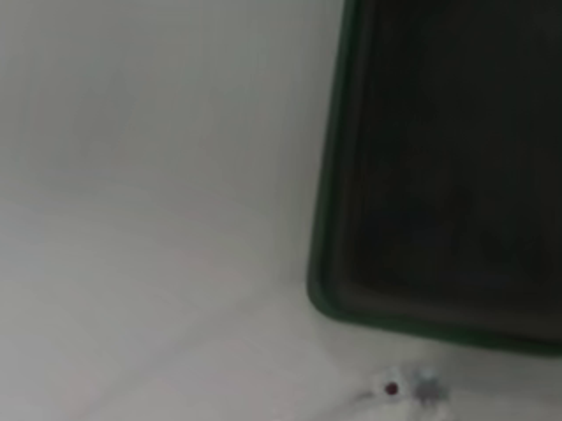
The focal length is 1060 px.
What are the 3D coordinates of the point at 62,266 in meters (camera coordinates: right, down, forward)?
(-0.048, 0.013, 0.236)

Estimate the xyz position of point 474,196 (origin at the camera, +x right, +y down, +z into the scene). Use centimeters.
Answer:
(4.2, -0.3, 23.2)

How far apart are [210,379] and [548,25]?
4.32 inches

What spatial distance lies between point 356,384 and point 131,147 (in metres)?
0.075

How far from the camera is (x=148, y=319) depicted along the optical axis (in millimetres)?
236

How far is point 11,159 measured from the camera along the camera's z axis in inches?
9.45

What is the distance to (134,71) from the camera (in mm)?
249

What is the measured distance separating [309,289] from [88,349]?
5.0 centimetres

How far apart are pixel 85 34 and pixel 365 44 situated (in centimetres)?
6.5

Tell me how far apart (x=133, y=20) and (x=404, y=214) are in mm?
79

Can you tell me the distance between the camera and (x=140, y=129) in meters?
0.246

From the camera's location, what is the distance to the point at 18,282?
233 mm

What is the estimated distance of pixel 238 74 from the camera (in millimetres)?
253

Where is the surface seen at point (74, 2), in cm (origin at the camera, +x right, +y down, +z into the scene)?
(-4.8, -4.8, 25.1)

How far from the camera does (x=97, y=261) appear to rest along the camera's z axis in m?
0.237

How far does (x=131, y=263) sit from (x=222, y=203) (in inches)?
0.99

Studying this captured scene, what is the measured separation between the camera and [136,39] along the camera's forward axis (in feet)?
0.824

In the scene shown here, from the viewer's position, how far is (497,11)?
243mm
